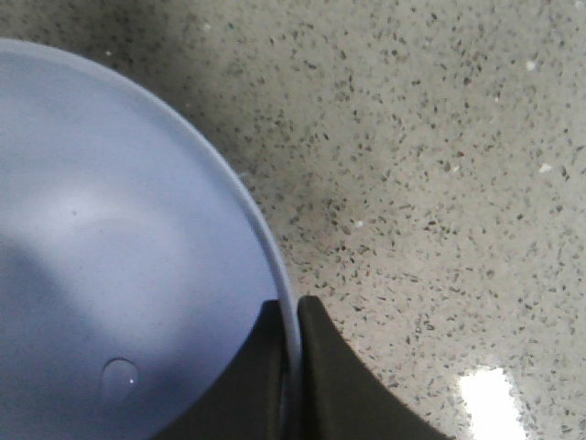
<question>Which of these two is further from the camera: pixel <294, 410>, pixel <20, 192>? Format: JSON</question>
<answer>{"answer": "pixel <20, 192>"}</answer>
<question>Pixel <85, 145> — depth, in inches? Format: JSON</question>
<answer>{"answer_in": 5.6}</answer>
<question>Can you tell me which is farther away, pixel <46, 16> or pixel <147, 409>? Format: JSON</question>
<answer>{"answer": "pixel <46, 16>"}</answer>
